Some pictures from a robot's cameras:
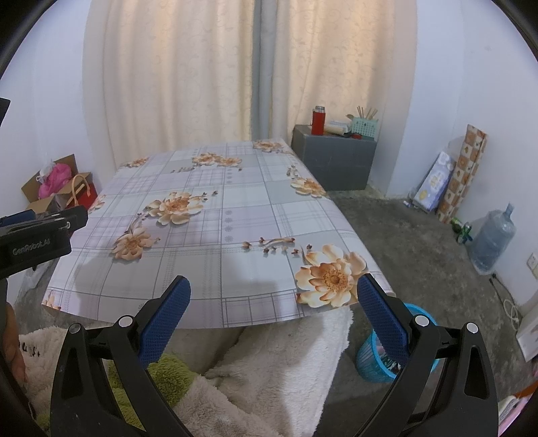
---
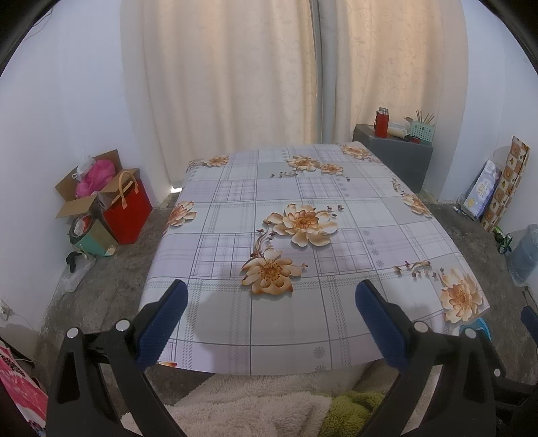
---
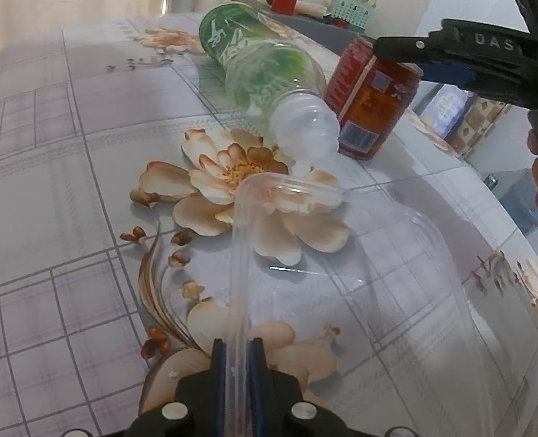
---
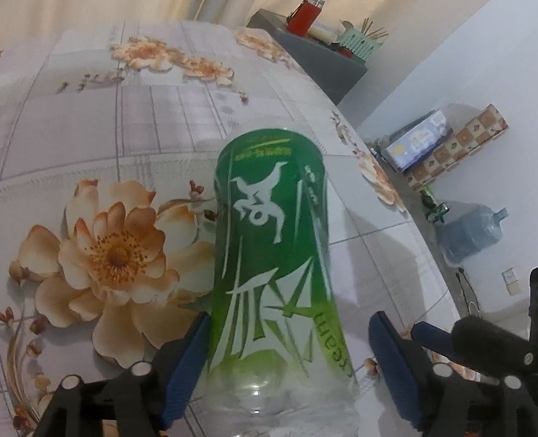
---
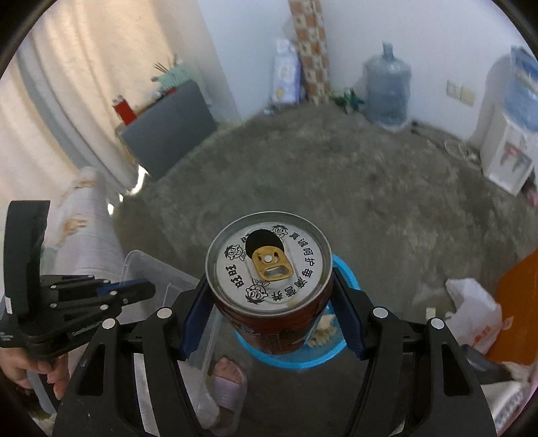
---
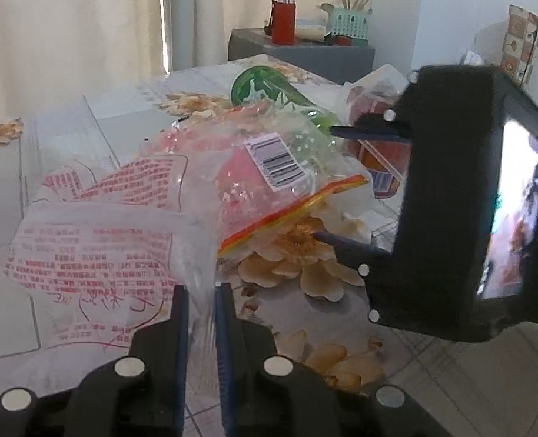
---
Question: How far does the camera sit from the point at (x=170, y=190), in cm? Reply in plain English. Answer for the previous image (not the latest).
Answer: Somewhere near 89.3 centimetres.

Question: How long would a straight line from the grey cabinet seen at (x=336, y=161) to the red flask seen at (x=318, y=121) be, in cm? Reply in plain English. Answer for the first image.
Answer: 26.8 centimetres or so.

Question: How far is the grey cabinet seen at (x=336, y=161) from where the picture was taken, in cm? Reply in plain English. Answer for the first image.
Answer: The camera is 117.1 centimetres from the grey cabinet seen at (x=336, y=161).

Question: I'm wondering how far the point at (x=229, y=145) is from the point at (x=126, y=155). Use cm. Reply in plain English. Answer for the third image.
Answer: The distance is about 6.6 centimetres.

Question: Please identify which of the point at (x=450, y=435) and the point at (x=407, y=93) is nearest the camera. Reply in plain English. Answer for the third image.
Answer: The point at (x=450, y=435), by the look of it.

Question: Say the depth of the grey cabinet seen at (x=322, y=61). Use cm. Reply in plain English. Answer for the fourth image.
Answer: Maybe 95.0 centimetres.

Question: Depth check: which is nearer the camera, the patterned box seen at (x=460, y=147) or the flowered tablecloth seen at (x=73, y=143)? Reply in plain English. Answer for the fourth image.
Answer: Closer: the flowered tablecloth

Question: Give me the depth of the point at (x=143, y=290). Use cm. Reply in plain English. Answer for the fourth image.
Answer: 12.2 centimetres or so.

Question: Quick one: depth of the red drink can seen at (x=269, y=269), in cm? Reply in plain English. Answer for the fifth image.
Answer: I'd say 9.5 centimetres.

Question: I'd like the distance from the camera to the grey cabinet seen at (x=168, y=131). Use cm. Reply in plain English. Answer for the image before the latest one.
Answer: Roughly 91.7 centimetres.

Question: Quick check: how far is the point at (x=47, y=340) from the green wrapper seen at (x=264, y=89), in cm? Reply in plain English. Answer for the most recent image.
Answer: I'd say 27.5 centimetres.

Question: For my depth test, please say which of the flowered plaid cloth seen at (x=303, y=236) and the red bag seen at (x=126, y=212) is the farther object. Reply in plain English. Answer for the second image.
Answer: Looks like the red bag.

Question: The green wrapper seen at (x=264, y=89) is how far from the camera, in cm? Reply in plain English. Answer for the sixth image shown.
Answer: It's roughly 32.5 centimetres from the lens.

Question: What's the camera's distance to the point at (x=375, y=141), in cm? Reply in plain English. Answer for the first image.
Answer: 113.8 centimetres or so.

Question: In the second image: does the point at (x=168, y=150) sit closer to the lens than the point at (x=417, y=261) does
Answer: No.

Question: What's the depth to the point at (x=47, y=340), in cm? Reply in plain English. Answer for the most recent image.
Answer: Maybe 15.4 centimetres.

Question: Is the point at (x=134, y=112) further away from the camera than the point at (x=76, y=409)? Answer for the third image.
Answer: Yes.

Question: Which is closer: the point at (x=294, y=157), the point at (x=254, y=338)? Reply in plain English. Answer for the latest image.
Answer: It looks like the point at (x=254, y=338) is nearer.

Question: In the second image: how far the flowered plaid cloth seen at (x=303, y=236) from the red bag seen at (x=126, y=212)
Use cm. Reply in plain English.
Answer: Somewhere around 99.7 centimetres.

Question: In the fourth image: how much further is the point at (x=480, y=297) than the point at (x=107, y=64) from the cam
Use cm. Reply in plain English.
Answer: About 96.0 centimetres further away.

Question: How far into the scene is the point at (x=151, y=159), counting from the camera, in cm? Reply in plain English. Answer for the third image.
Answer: The point at (x=151, y=159) sits about 17.1 centimetres away.

